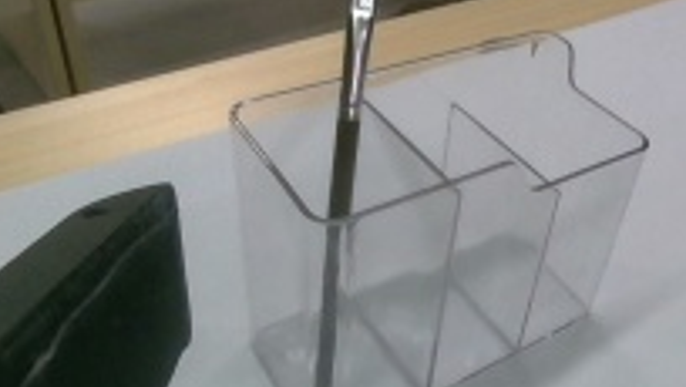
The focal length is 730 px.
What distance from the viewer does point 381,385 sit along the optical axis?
0.23 m

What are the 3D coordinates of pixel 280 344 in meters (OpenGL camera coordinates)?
(-0.019, -0.049, -0.241)

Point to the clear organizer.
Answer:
(442, 227)

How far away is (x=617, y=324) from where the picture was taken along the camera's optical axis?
28.5 cm

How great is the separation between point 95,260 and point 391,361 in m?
0.16

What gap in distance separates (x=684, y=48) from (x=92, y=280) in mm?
486

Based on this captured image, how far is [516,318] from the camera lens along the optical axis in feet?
0.83

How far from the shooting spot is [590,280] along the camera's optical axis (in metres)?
0.27

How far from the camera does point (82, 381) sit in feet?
0.23

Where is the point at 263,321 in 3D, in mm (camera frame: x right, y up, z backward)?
(-25, -42, -249)

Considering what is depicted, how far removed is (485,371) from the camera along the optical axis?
0.877ft

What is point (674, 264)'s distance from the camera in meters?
0.31

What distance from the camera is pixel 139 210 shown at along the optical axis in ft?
0.28

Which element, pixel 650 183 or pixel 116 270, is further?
pixel 650 183

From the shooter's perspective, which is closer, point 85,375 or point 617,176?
point 85,375

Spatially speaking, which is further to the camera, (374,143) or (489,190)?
(374,143)

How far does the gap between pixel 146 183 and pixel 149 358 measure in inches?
10.78

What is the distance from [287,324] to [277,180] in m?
0.06
